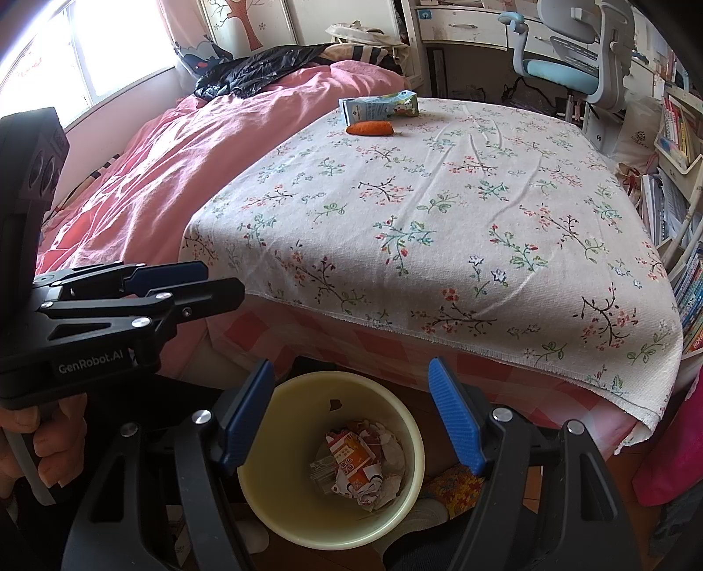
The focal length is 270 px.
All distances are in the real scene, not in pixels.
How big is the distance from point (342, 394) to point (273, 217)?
0.816 ft

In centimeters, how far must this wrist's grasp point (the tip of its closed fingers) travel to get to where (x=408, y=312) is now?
8.2

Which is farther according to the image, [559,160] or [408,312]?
[559,160]

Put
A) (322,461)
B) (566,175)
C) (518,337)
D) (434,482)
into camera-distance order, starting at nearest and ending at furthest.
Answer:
(518,337) < (566,175) < (434,482) < (322,461)

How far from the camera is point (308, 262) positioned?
0.672 ft

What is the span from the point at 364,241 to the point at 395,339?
114mm

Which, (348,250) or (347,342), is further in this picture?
(347,342)

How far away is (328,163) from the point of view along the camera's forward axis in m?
0.29

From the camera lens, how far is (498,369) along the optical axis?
225mm

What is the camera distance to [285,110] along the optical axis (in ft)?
1.40

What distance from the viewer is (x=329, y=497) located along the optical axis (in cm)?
36.6

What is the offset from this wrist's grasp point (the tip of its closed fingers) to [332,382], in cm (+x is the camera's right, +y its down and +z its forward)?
(-2.4, 7.1, 19.4)

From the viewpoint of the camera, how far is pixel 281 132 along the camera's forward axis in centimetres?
39.9

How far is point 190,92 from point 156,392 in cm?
163.9

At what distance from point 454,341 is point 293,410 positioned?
25.2cm

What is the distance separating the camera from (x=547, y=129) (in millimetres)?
304

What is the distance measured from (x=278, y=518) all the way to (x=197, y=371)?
23.5 centimetres

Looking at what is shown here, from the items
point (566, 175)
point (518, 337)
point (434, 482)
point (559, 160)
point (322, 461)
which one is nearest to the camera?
point (518, 337)

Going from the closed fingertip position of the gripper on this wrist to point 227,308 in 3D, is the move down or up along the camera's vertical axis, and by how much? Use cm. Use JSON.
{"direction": "up", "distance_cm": 3.0}

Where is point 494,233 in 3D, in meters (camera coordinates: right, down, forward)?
(0.102, -0.044, 0.171)

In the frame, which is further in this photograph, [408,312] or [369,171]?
[369,171]

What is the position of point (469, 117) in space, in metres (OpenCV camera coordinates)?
(0.199, -0.303, 0.354)

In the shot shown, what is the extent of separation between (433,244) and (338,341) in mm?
217

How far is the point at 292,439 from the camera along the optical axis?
37.6 centimetres

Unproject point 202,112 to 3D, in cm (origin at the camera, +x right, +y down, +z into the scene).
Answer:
(-45.0, -55.4, 58.4)

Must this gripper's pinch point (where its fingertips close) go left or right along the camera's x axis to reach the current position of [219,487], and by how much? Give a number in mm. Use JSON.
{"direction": "left", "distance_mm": 33}

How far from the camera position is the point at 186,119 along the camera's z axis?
2.261ft
